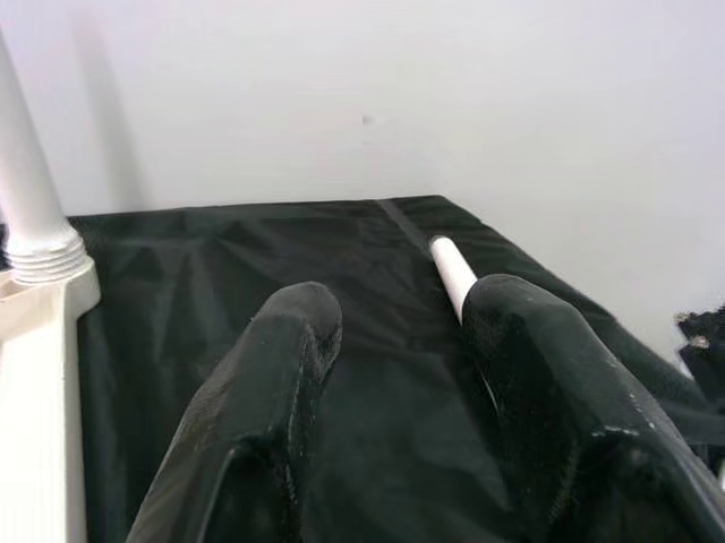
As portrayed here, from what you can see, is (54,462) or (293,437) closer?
(293,437)

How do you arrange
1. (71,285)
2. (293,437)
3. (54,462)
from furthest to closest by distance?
(71,285)
(54,462)
(293,437)

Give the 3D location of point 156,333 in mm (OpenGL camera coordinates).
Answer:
(-150, -45, -327)

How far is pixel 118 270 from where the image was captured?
0.41 m

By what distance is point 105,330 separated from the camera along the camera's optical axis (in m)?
0.33

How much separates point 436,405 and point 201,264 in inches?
10.17

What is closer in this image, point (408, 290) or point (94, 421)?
point (94, 421)

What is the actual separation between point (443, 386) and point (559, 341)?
0.774 feet

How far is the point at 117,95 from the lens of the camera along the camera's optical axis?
1.564 ft

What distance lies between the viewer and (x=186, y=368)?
0.29 metres

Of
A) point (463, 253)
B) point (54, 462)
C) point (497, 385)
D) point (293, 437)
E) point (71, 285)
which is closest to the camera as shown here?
point (293, 437)

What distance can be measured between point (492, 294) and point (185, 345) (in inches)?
10.85

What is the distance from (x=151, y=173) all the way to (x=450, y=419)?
0.43 metres

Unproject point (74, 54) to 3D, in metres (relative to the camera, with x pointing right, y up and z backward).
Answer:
(-0.287, 0.211, -0.447)

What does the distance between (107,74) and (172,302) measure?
0.27 metres

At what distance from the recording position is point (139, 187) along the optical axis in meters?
0.52

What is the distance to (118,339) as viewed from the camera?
1.053 ft

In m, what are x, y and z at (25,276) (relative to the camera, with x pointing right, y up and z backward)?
(-0.218, -0.004, -0.291)

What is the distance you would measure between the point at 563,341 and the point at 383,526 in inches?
6.89

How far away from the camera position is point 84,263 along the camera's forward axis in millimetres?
331

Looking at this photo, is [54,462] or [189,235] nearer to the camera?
[54,462]

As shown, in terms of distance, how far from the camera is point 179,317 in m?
0.34

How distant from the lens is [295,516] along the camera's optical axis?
6.2cm
